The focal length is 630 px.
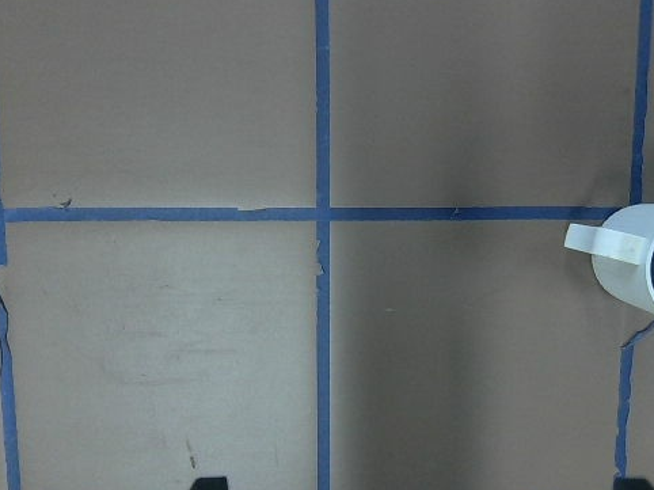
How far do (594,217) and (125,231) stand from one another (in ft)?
1.165

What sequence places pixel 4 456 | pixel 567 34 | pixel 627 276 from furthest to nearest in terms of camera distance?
pixel 4 456, pixel 567 34, pixel 627 276

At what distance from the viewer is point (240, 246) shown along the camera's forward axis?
47.9cm

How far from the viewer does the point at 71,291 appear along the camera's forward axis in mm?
484

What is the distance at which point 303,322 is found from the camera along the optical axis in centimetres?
48.3

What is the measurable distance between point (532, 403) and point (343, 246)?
0.195m

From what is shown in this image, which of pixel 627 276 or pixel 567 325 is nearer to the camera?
pixel 627 276

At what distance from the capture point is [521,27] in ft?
1.513

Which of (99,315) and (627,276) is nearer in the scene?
(627,276)

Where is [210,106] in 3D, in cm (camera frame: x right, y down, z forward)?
(-8.4, -10.1, 47.0)

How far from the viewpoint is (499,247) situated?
1.560 ft

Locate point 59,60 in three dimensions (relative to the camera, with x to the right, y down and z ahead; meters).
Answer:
(-0.192, -0.132, 0.469)

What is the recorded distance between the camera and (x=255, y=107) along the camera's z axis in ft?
1.540

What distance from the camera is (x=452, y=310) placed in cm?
48.0

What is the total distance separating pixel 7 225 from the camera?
48.0cm

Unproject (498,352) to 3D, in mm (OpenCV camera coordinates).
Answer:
(134, 84, 483)

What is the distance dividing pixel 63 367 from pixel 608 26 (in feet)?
1.584

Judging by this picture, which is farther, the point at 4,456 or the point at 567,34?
the point at 4,456

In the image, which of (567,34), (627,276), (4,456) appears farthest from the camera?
(4,456)

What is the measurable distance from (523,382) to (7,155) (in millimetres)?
423

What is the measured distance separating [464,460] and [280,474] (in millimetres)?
147

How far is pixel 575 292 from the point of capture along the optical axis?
1.568 ft

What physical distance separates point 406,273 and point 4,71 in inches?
12.82
